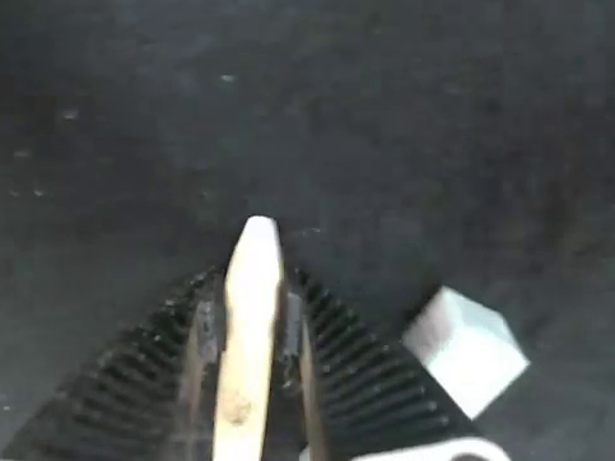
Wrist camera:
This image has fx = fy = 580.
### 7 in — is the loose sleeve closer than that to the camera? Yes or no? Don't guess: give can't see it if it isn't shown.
can't see it

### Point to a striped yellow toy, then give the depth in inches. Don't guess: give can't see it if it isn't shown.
can't see it

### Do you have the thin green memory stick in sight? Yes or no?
No

